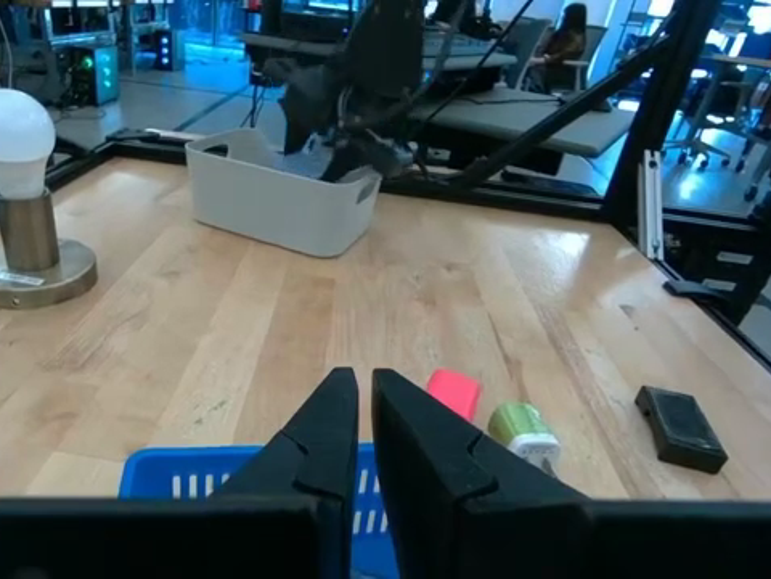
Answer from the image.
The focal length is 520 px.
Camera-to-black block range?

33.8 cm

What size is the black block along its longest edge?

6.4 cm

